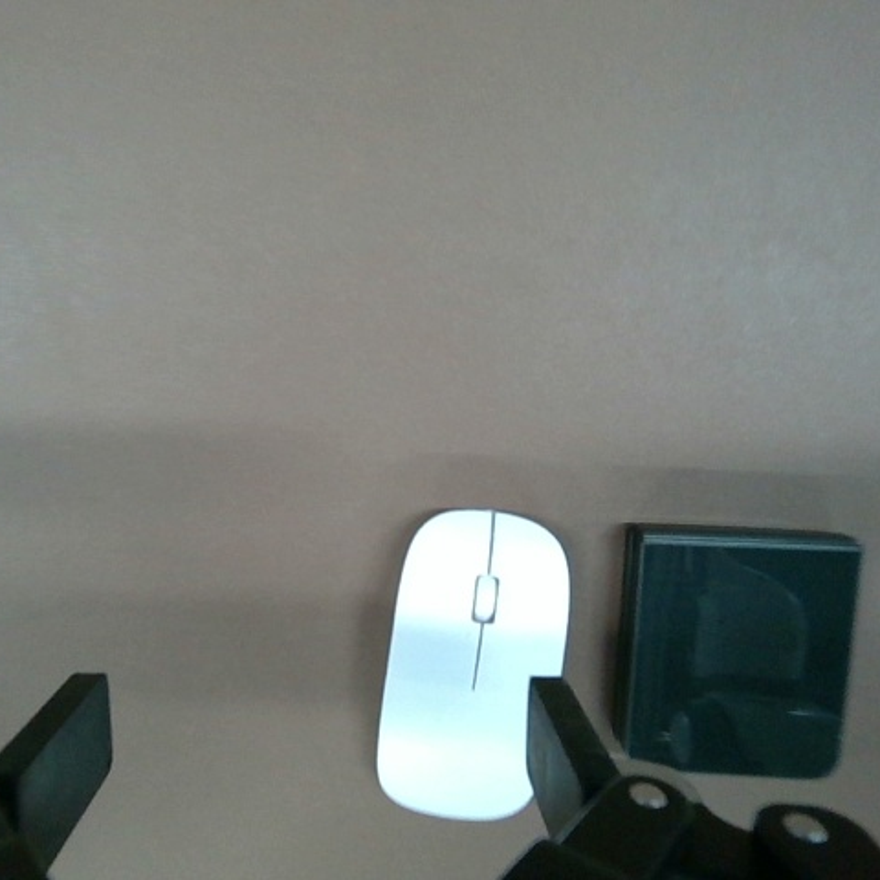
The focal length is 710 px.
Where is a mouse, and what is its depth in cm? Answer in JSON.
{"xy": [481, 609], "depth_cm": 23.0}
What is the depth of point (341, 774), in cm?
26.4
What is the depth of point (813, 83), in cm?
22.8
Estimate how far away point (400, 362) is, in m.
0.246
